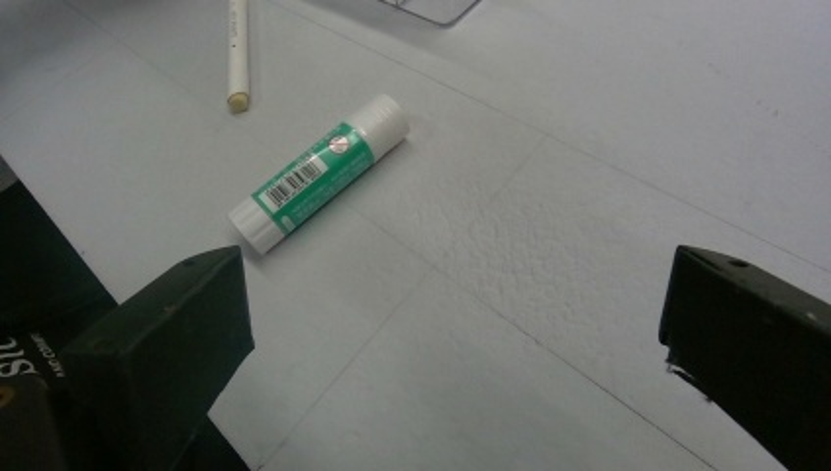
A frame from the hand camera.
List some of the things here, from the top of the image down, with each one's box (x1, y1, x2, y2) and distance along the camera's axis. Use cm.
white pencil: [227, 0, 249, 114]; 25.3 cm
green white glue stick: [229, 94, 410, 255]; 20.5 cm

